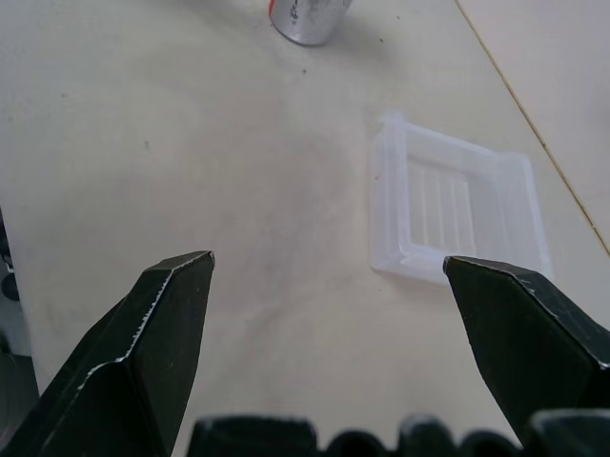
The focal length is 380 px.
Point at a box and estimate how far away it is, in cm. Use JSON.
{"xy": [459, 208], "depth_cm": 26.5}
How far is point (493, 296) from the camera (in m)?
0.081
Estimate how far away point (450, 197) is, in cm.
26.6
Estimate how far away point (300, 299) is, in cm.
20.4
